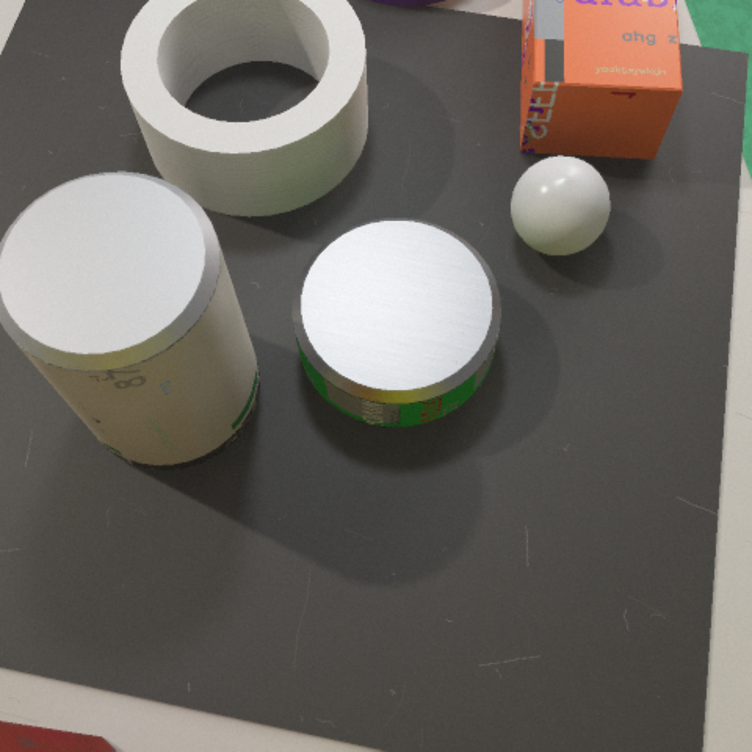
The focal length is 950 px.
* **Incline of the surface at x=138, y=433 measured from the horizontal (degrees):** 90 deg
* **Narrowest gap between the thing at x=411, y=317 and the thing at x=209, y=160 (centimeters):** 3.9 centimetres
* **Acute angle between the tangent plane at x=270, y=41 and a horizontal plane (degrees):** 90 deg
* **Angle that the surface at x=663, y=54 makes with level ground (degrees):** 0 deg
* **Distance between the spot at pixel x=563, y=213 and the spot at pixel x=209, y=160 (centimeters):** 15.1 centimetres
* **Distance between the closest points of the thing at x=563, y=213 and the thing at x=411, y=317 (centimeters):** 2.6 centimetres
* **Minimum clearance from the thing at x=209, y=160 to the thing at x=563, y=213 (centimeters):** 7.7 centimetres
